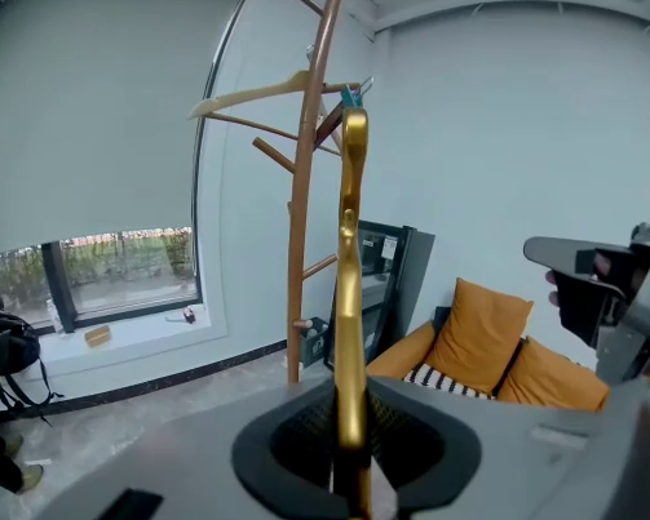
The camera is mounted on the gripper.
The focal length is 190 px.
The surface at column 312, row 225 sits 1.32 metres from the camera.
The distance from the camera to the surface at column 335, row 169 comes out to 1.31 metres.
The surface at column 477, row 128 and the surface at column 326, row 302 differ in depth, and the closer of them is the surface at column 477, row 128.
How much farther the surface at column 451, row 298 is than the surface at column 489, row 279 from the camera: 0.15 metres.
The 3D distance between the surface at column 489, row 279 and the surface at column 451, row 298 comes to 0.25 metres.
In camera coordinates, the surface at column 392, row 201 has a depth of 1.28 metres.
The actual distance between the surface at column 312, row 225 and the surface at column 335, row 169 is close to 0.43 metres.
